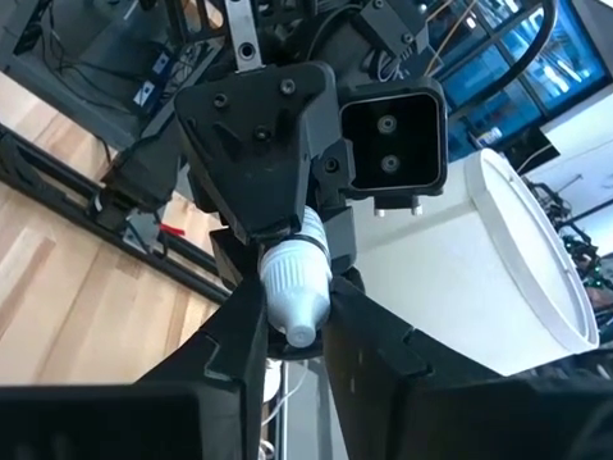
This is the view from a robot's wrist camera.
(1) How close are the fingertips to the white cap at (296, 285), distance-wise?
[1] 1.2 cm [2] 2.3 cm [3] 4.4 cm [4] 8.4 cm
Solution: 1
